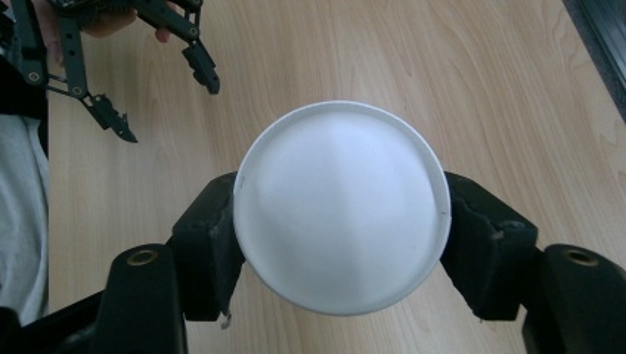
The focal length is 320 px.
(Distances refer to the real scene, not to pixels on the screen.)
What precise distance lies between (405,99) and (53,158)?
391 millimetres

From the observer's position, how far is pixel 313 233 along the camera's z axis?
8.1 centimetres

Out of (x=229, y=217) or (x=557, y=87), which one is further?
(x=557, y=87)

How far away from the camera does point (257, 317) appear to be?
0.975 feet

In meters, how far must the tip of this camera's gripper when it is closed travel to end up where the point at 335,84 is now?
0.263

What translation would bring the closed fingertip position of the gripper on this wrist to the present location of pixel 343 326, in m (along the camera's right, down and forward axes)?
(0.019, 0.130, 0.178)

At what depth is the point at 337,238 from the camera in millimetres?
81

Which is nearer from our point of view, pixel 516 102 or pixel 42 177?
pixel 516 102

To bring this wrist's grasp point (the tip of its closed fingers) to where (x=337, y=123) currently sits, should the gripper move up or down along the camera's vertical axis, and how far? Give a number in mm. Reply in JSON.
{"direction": "up", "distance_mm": 21}

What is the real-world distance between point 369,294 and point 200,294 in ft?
0.129

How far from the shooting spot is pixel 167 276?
61mm

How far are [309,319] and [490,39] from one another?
1.161 ft

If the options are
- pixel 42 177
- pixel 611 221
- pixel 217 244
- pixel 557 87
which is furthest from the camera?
pixel 42 177

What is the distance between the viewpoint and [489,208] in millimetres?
75

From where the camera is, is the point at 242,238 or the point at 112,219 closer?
the point at 242,238

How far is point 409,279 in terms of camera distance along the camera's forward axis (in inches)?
3.06

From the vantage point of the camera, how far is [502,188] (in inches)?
12.32

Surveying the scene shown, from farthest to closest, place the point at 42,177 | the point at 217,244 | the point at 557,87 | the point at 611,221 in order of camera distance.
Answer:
the point at 42,177, the point at 557,87, the point at 611,221, the point at 217,244

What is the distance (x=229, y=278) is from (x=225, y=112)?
29.9 cm

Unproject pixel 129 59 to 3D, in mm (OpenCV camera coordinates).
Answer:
(-217, -139, 378)

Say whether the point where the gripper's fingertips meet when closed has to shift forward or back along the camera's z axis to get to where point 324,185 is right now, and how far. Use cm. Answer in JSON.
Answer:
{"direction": "back", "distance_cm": 2.9}

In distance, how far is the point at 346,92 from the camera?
0.349m

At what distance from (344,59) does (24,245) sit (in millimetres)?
389

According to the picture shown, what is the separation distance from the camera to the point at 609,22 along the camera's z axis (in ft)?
1.148

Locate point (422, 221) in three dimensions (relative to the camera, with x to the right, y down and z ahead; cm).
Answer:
(2.8, 1.1, 8.1)

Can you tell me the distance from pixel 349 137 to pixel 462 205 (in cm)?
3.3

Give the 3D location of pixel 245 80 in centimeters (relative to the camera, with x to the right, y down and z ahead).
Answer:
(-7.5, -10.8, 36.1)
